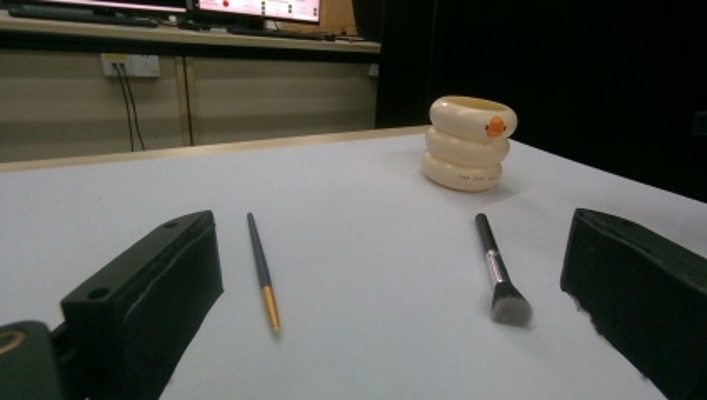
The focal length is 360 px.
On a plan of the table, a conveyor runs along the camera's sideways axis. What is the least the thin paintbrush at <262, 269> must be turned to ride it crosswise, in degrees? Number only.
23
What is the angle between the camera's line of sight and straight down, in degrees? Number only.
65
